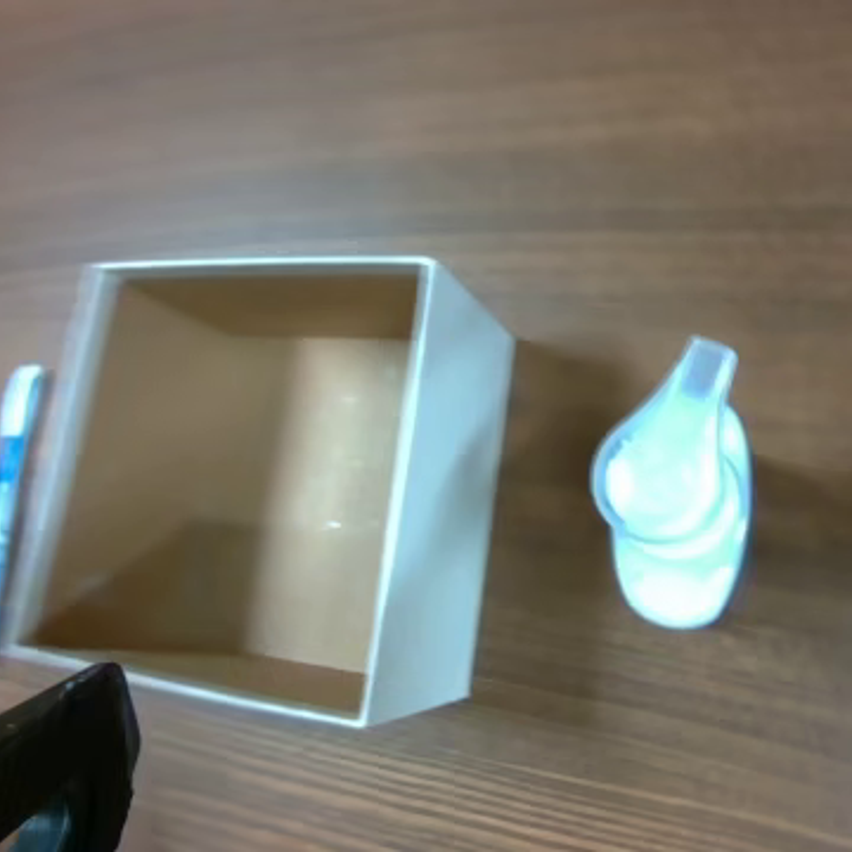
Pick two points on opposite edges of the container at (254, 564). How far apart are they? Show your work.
Physical size ≈ 21.0 cm
Edge pixels: (50, 444), (491, 506)
Size in the image = √((491 − 50)² + (506 − 444)²) = 445 px
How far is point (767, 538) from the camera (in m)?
0.347
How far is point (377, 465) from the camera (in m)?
0.416
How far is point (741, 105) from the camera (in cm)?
39.8
